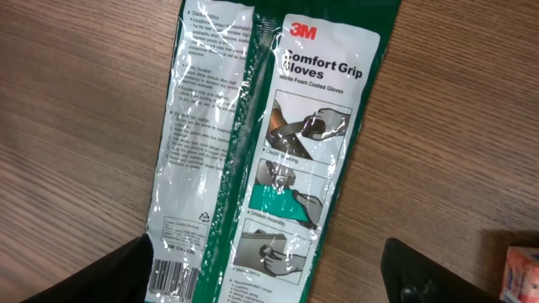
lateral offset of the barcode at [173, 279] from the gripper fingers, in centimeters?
Left 7.5 cm
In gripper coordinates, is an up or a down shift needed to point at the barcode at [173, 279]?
Down
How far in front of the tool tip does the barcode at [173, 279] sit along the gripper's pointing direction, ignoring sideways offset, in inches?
3.2 in
